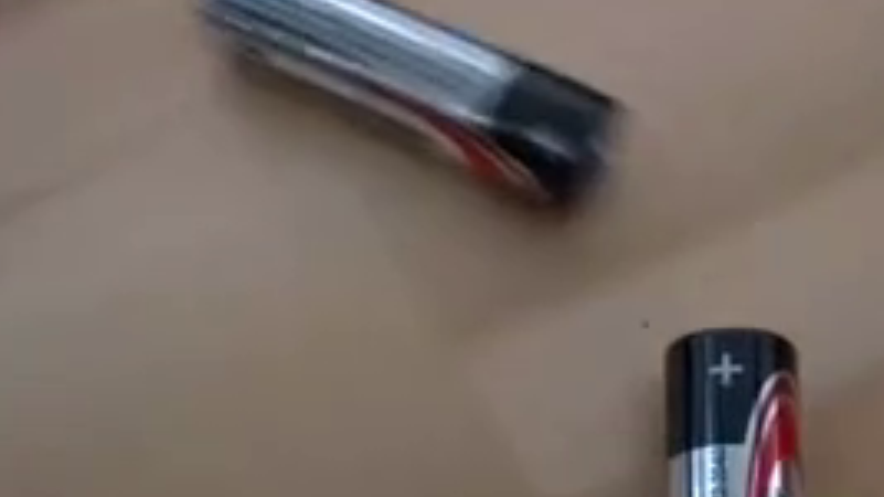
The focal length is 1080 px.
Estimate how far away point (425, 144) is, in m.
0.123
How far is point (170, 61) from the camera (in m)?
0.124
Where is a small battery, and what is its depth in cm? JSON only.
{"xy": [518, 124], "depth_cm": 11.2}
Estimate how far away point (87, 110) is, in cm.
12.1
